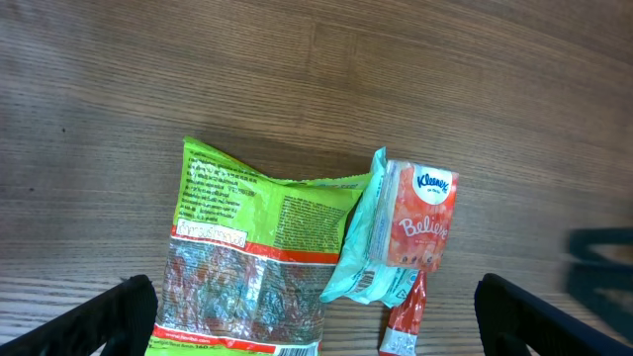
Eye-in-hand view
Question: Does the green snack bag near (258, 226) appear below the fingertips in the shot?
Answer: no

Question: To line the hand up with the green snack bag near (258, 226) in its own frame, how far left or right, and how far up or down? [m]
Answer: 0.042 meters left; 0.060 meters down

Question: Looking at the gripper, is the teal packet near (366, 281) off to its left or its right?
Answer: right

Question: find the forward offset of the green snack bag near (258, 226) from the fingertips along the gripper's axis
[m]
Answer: roughly 0.120 meters

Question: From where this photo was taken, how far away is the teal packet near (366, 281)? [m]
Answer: roughly 0.247 meters

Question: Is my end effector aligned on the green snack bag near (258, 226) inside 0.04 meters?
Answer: no

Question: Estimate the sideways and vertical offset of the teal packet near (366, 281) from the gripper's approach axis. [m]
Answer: 0.038 meters right; 0.107 meters down

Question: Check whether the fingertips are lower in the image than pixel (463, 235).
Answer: yes

